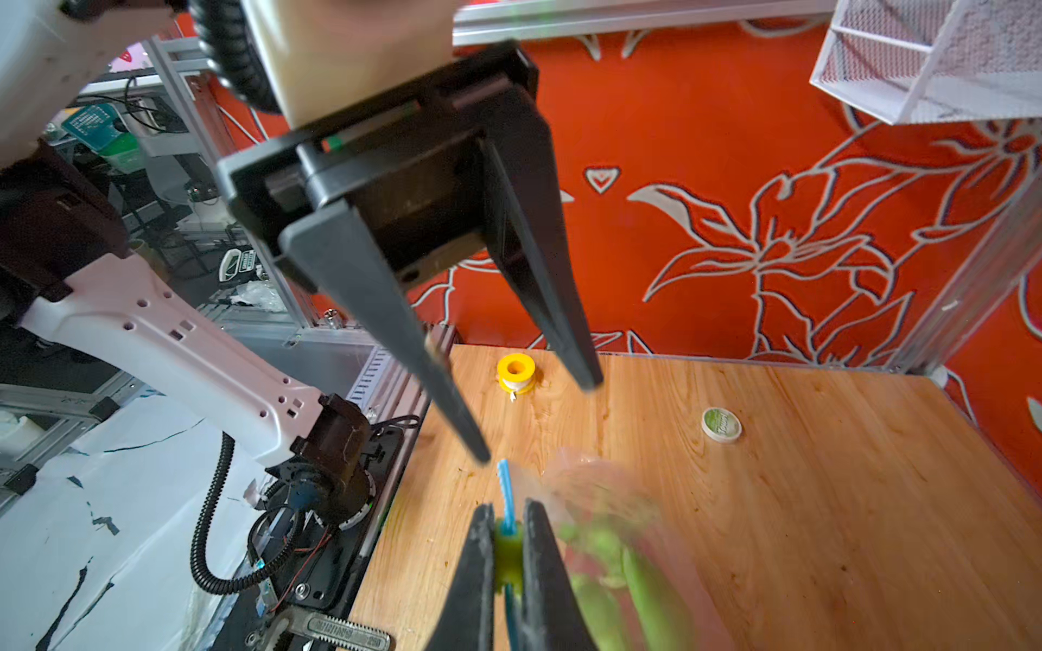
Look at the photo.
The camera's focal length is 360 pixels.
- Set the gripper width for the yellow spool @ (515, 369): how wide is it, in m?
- Close to 0.061 meters.
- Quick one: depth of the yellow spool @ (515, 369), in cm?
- About 57.8 centimeters from the camera.
